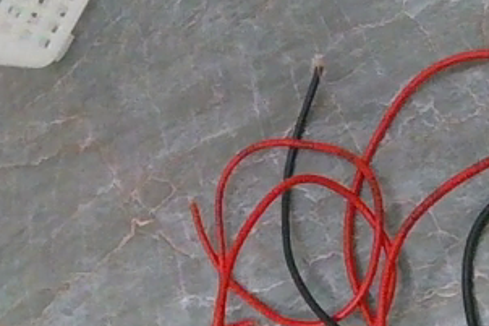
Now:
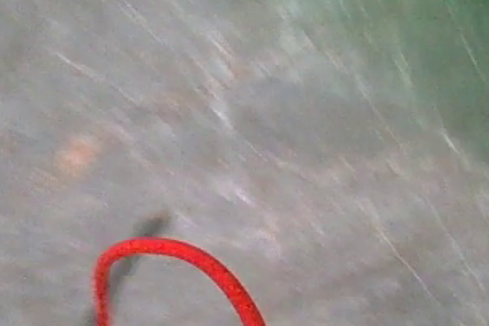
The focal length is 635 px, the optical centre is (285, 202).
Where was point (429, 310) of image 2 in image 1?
out of view
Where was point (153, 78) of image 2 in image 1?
out of view
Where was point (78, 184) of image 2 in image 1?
out of view
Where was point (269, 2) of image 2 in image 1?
out of view
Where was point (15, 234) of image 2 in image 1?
[260, 31]
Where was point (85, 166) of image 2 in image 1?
out of view
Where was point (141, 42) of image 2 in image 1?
out of view
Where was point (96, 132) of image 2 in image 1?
out of view
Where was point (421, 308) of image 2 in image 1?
out of view
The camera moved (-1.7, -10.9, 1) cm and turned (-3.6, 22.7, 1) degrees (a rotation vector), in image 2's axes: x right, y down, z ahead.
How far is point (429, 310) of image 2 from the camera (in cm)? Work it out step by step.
In image 1: out of view, so can't triangulate
Depth by eye ≈ 21.6 cm
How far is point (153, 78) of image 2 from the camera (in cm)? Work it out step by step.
In image 1: out of view, so can't triangulate
Depth by eye ≈ 24.9 cm
